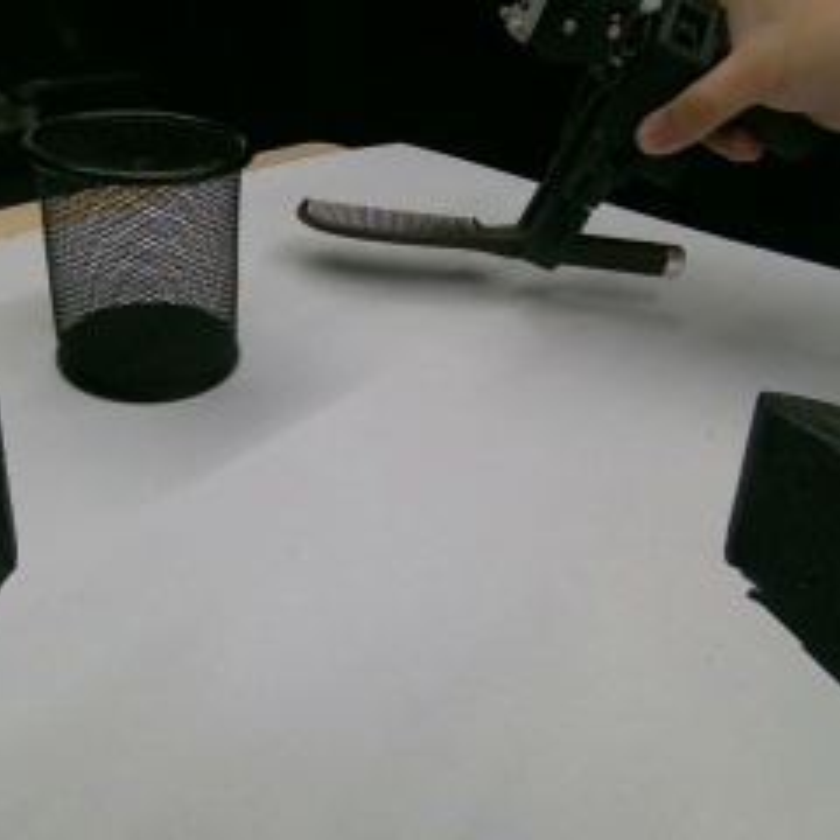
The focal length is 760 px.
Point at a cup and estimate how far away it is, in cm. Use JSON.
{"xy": [148, 292], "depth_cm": 29.6}
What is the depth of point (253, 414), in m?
0.325
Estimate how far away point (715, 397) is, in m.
0.366
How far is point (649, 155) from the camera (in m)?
0.369
